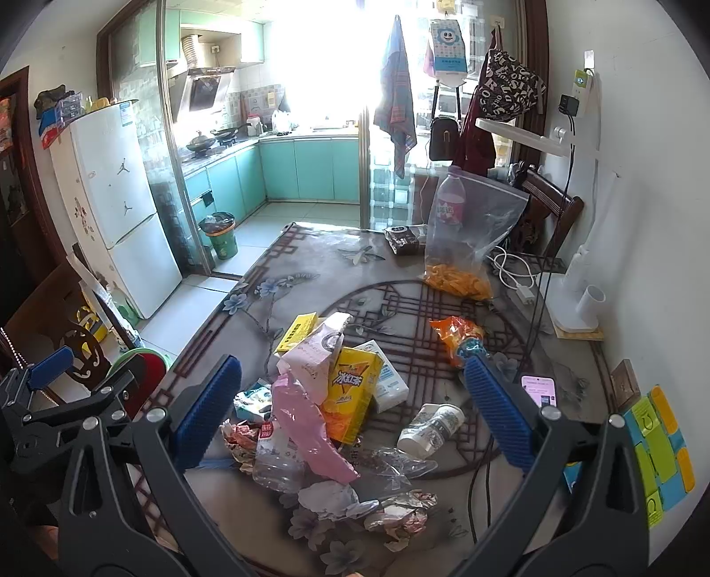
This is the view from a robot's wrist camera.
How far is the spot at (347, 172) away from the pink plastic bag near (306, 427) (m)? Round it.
roughly 2.65 meters

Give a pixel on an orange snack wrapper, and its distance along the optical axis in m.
(457, 335), 0.43 meters

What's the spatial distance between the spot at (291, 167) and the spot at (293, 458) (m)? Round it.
It comes to 2.87 meters.

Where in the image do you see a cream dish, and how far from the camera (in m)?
I can't see the cream dish here.

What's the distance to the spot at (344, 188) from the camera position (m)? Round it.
I'd say 2.73 meters.

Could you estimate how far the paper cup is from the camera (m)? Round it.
Somewhere near 0.31 meters.

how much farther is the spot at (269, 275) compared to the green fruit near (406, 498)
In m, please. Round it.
I can't see the green fruit here.

